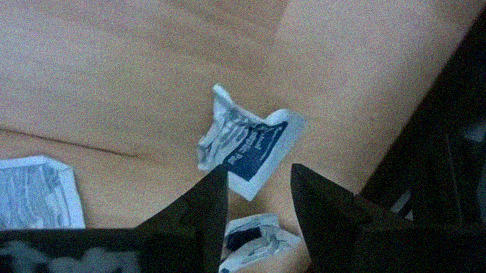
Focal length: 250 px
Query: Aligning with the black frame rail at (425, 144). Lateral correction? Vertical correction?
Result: Right 77 mm / up 10 mm
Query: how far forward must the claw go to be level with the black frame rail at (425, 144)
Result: 12 mm
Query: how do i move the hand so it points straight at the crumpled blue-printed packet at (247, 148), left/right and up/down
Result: Left 8 mm / up 9 mm
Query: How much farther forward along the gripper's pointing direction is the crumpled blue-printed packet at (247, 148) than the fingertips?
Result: 9 mm
